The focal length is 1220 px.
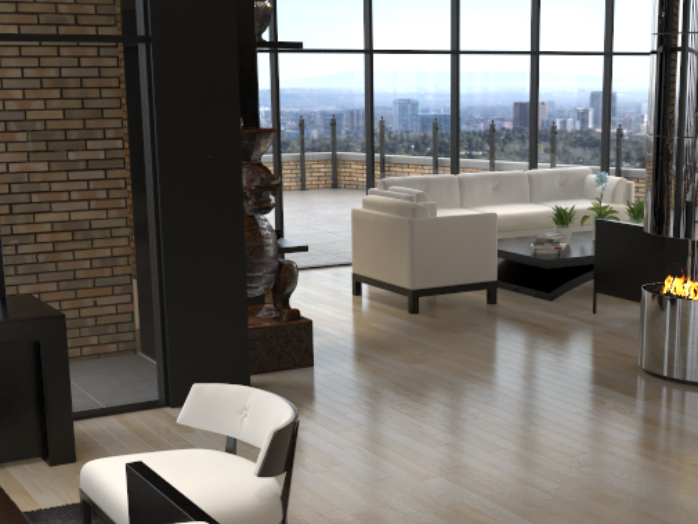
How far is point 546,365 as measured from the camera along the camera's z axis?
7.82 metres

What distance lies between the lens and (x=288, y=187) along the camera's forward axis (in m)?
11.7

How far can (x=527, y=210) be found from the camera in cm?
1189

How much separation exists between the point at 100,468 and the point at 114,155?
257cm

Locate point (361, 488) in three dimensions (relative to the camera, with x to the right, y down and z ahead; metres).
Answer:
(0.06, 1.04, 5.56)

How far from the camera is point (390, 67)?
473 inches

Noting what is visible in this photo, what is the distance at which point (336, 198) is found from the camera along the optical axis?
11.9 meters

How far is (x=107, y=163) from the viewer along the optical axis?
675cm

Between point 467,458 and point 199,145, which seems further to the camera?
point 199,145

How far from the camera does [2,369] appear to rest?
233 inches

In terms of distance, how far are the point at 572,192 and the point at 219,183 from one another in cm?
659

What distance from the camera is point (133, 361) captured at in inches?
274

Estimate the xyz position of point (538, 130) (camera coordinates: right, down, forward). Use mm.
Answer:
(2007, -1386, 12936)

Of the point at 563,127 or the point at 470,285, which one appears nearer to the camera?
the point at 470,285

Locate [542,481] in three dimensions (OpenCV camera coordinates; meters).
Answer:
(0.90, 1.02, 5.59)

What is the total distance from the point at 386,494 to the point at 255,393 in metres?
1.06

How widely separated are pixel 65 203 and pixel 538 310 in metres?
4.28

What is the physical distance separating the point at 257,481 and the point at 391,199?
18.6 feet

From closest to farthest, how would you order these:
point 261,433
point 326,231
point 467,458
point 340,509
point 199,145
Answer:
point 261,433, point 340,509, point 467,458, point 199,145, point 326,231

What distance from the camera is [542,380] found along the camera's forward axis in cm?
744

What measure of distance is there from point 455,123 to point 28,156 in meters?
6.51

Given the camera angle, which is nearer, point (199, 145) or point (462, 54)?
point (199, 145)

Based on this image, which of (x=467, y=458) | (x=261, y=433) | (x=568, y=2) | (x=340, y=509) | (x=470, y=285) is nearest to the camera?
(x=261, y=433)
